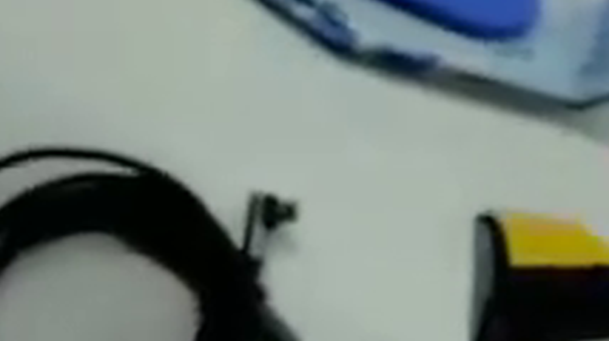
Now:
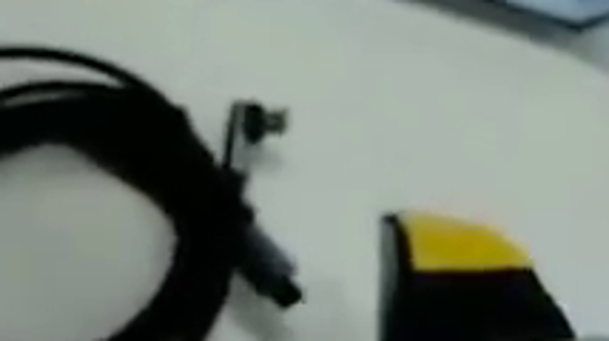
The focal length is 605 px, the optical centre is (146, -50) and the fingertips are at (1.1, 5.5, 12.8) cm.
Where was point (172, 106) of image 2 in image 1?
[196, 198]
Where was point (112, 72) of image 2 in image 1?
[142, 168]
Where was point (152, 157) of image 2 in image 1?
[180, 243]
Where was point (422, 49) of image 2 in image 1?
[430, 136]
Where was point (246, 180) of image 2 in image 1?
[261, 264]
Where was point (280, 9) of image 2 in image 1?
[298, 100]
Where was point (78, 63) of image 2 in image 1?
[111, 161]
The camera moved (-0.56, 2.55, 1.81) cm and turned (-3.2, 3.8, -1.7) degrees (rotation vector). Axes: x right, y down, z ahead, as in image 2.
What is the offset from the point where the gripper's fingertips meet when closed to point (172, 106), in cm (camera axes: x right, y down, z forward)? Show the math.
Match in image 1: (196, 198)
Lens distortion: too large to triangulate
Estimated depth ~ 16.8 cm
Right of the camera = (x - centre x) * depth / focal length = (172 - 146) * 16.8 / 605 = 0.7 cm
Down from the camera = (y - centre y) * depth / focal length = (106 - (-50)) * 16.8 / 605 = 4.3 cm
From the fingertips = (right, down, depth) - fingertips = (0.7, 4.3, 16.8) - (1.1, 5.5, 12.8) = (-0.4, -1.2, 4.0) cm
Between the fingers? no
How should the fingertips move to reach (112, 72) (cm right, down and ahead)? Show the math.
Match in image 1: (142, 168)
Lens distortion: too large to triangulate
Estimated depth ~ 17.6 cm
Right of the camera = (x - centre x) * depth / focal length = (112 - 146) * 17.6 / 605 = -1.0 cm
Down from the camera = (y - centre y) * depth / focal length = (72 - (-50)) * 17.6 / 605 = 3.5 cm
From the fingertips = (right, down, depth) - fingertips = (-1.0, 3.5, 17.6) - (1.1, 5.5, 12.8) = (-2.1, -2.0, 4.8) cm
Between the fingers? no
